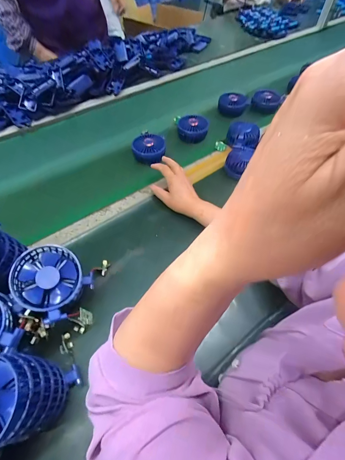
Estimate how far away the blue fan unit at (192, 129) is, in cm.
74.1
